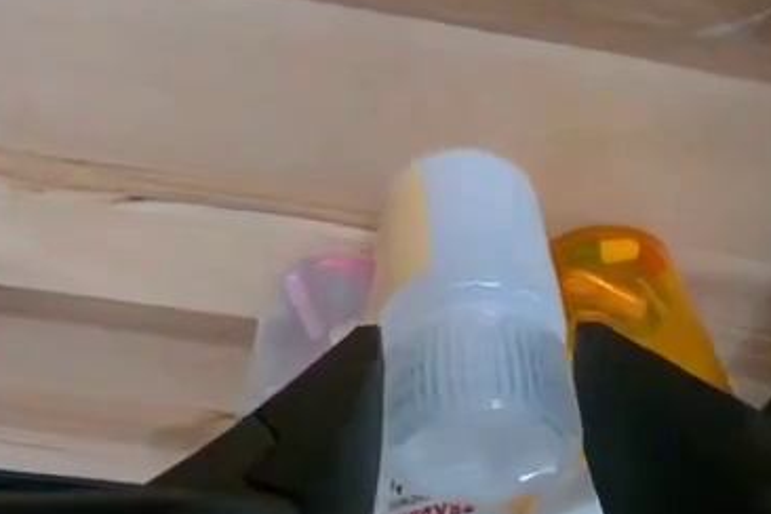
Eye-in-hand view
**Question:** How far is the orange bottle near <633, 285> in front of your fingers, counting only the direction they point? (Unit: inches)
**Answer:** ~1.5 in.

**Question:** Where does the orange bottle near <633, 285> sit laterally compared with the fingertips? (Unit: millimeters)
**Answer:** 34 mm right.

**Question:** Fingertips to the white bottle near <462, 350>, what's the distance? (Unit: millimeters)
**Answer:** ~7 mm.

